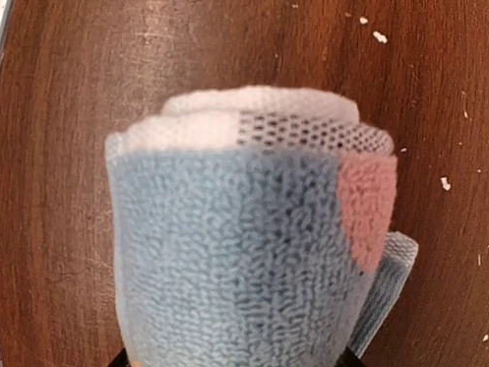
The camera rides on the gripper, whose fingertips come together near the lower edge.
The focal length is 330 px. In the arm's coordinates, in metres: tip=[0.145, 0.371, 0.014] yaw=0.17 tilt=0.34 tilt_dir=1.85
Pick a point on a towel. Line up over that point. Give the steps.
Towel: pixel (254, 193)
Spot straight below the gripper: (235, 338)
Gap right in the image: about 0.004 m
Gap up in the image: about 0.055 m
Image right, in the arm's axes = (cos(yaw), sin(yaw)) = (cos(0.17), sin(0.17)) = (0.986, 0.169)
Image up, in the arm's axes = (-sin(yaw), cos(yaw)) = (-0.169, 0.986)
Move = gap right * image right + gap up * image up = 0.004 * (0.986, 0.169) + 0.055 * (-0.169, 0.986) = (-0.005, 0.055) m
Target = tip + move = (0.145, 0.371) + (-0.005, 0.055) = (0.140, 0.426) m
Distance to move = sqrt((-0.005)^2 + 0.055^2) = 0.055 m
Lined up before the move (within 0.02 m)? 0.055 >= 0.02, so no
